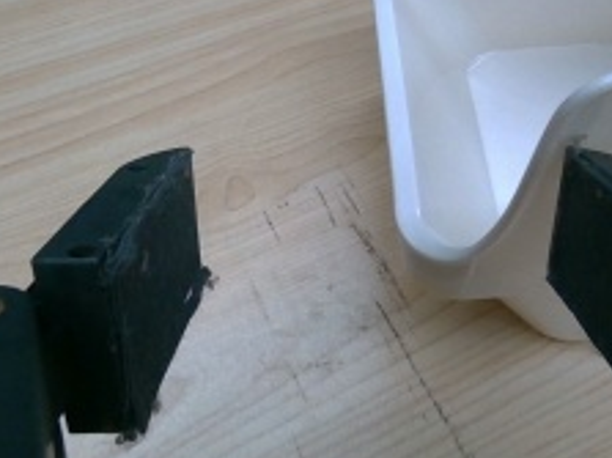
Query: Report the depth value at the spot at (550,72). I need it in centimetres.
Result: about 23.6 centimetres
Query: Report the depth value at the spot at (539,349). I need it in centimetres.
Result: about 17.7 centimetres
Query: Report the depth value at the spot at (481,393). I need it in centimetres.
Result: about 17.2 centimetres
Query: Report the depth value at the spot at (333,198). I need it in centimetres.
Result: about 21.4 centimetres
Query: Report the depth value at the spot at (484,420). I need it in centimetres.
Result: about 16.8 centimetres
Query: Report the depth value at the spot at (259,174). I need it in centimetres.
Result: about 22.3 centimetres
